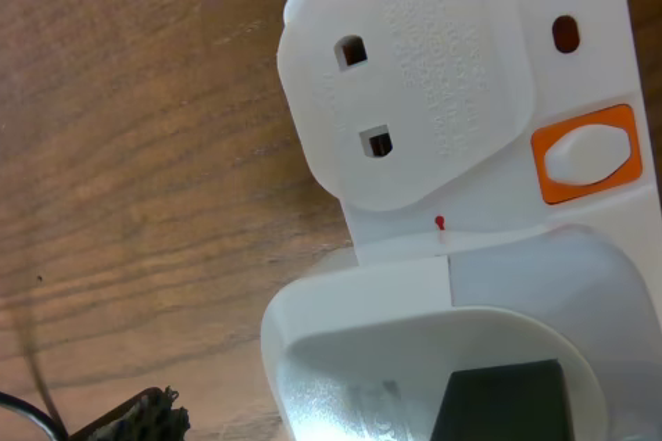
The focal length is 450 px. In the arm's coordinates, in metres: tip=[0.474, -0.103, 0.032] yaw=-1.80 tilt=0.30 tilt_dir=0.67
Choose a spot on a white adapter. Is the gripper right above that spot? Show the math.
White adapter: pixel (467, 106)
Going straight down, the gripper lands at: (373, 412)
Gap right in the image ≈ 0.015 m
Gap up in the image ≈ 0.063 m
Image right, in the arm's axes = (cos(yaw), sin(yaw)) = (cos(-1.80), sin(-1.80)) = (-0.227, -0.974)
Image up, in the arm's axes = (-sin(yaw), cos(yaw)) = (0.974, -0.227)
Move = gap right × image right + gap up × image up = 0.015 × (-0.227, -0.974) + 0.063 × (0.974, -0.227) = (0.058, -0.029) m
Target = tip + move = (0.474, -0.103) + (0.058, -0.029) = (0.532, -0.132) m
Distance to move = √(0.058² + (-0.029)²) = 0.065 m
Lined up (within 0.02 m)? 0.065 ≥ 0.02, so no
